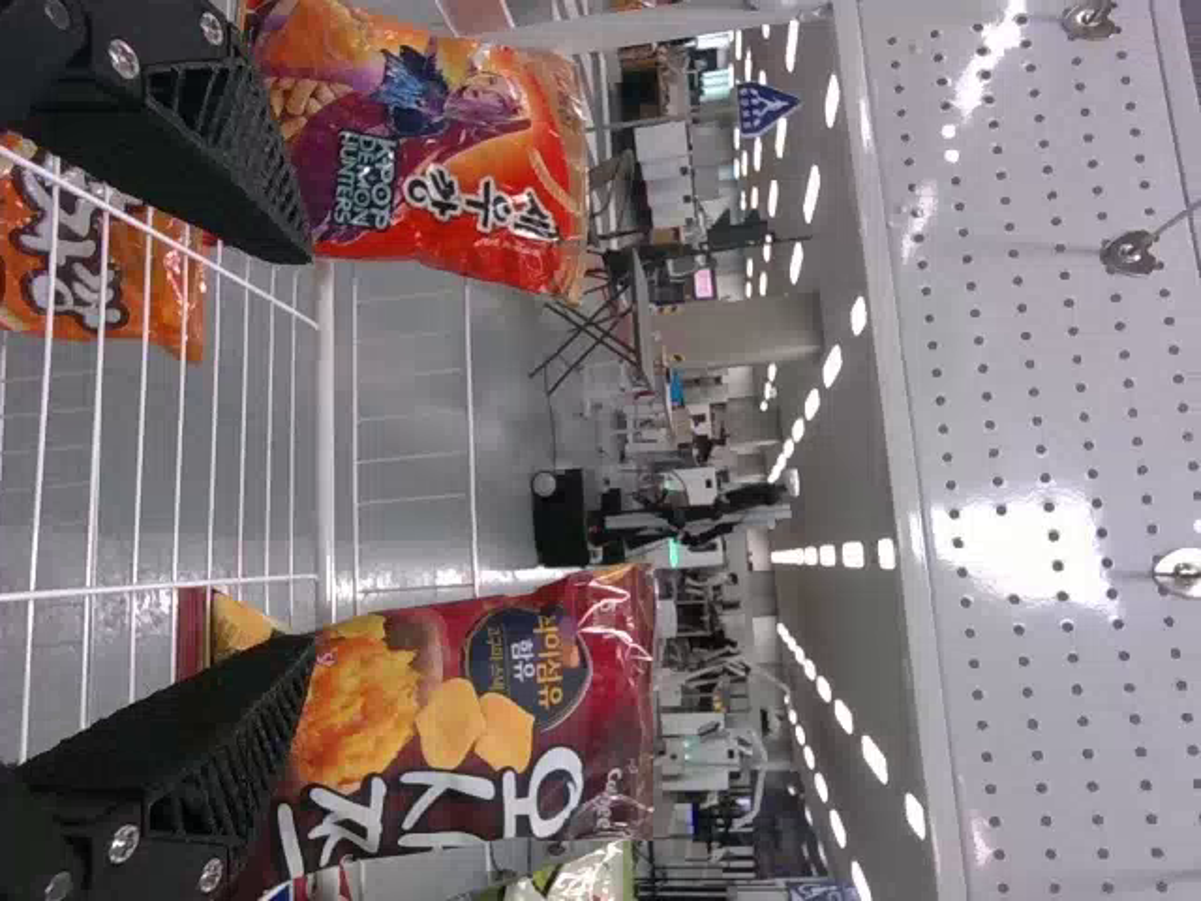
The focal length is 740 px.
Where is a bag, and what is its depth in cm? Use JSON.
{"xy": [485, 717], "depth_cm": 36.7}
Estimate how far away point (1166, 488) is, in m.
0.39
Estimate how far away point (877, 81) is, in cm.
44.0
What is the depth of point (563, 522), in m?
4.19
